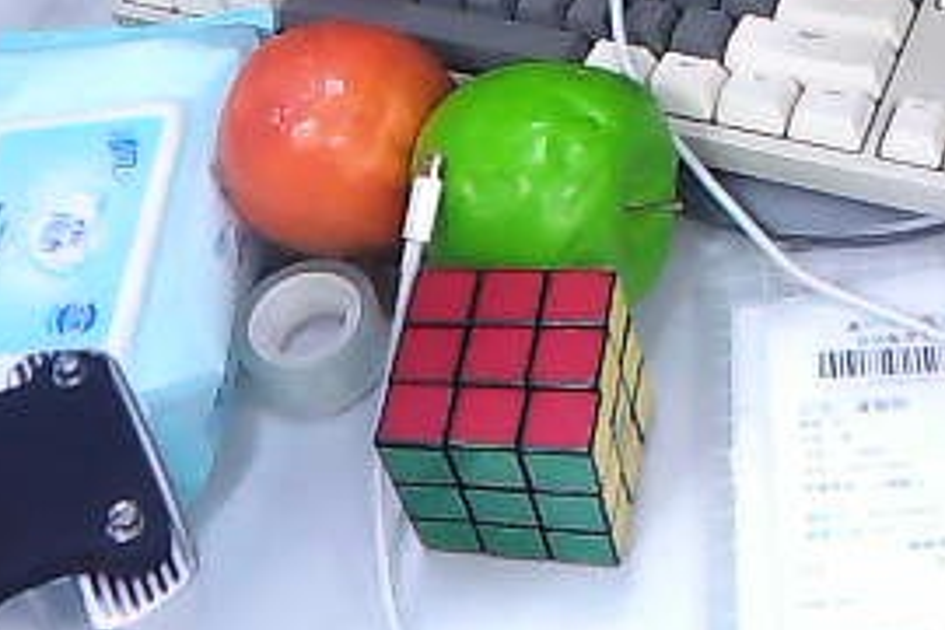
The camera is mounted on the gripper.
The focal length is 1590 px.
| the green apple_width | 0.077 metres. |
